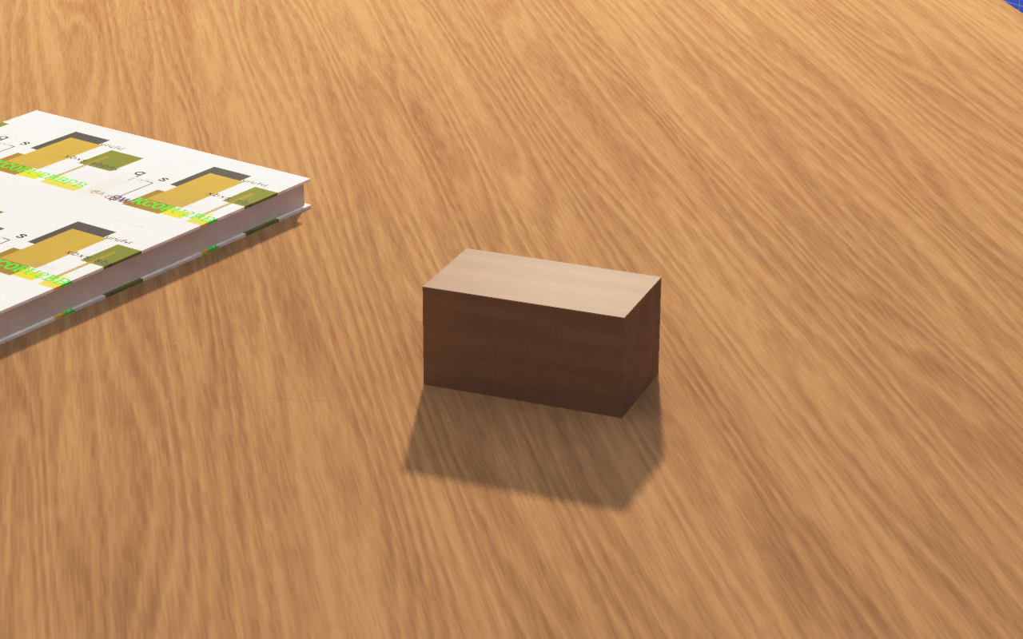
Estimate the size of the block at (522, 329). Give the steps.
True size ~ 7.3 cm
Opposite edges: (422, 315), (658, 350)
Size in the image = sqrt((658 - 422)**2 + (350 - 315)**2) = 239 px
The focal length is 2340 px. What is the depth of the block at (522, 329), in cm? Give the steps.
Distance = focal length * true size / size in the image = 2340 * 7.3 / 239 = 71.5 cm
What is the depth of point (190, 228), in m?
0.817
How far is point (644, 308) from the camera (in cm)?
70.7
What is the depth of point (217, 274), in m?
0.807
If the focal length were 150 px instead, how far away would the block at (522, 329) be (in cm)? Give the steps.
Distance = focal length * true size / size in the image = 150 * 7.3 / 239 = 4.6 cm
